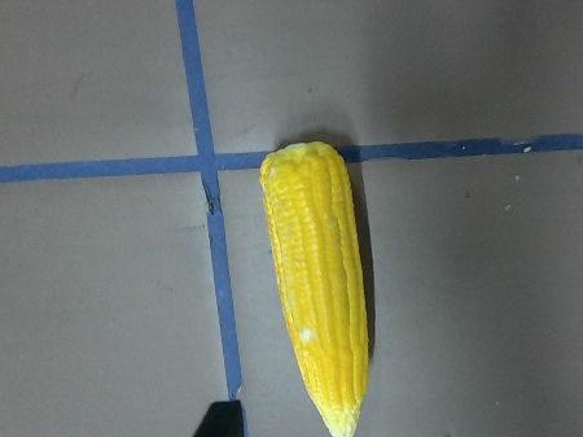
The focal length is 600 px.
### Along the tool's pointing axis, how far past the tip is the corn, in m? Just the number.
0.174

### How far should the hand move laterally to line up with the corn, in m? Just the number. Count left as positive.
0.046

